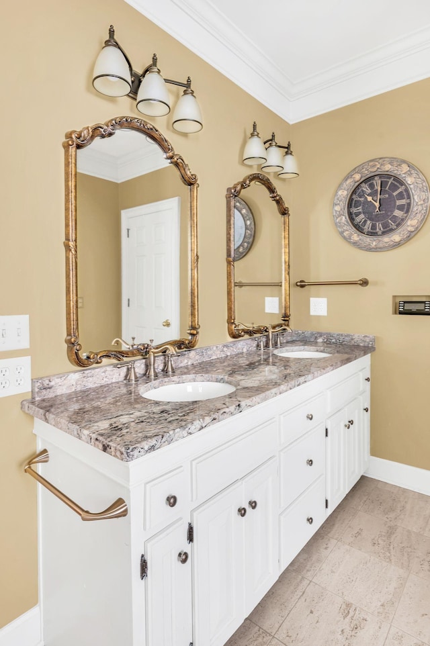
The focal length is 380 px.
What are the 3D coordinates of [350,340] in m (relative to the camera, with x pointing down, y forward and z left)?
(0.12, 2.57, -0.92)

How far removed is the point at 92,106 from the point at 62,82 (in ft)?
0.44

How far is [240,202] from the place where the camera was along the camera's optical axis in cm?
228

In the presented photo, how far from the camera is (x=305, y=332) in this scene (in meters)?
2.79

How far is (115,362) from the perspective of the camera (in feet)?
5.30

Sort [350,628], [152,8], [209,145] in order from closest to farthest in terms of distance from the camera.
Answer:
1. [350,628]
2. [152,8]
3. [209,145]

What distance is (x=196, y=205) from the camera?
1.95 meters

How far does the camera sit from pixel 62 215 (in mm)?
1417

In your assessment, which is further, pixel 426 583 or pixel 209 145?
pixel 209 145

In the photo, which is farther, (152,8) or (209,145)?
(209,145)

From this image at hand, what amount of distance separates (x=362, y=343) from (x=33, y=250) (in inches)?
80.8

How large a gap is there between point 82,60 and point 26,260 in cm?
83

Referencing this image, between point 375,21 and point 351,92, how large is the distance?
0.46 m

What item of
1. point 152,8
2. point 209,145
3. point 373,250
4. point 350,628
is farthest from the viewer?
point 373,250

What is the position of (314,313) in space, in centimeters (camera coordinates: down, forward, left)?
(-7, 274, -72)

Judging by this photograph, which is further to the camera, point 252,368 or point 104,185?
point 252,368

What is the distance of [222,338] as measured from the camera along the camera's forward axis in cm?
219

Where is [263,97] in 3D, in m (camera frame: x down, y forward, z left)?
(-1.47, 2.46, -0.32)

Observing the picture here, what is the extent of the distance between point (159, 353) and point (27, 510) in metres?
0.78

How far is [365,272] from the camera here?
2494mm

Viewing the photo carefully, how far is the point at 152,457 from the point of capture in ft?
3.25

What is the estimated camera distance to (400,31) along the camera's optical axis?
84.1 inches

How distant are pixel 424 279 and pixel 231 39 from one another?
1762 mm
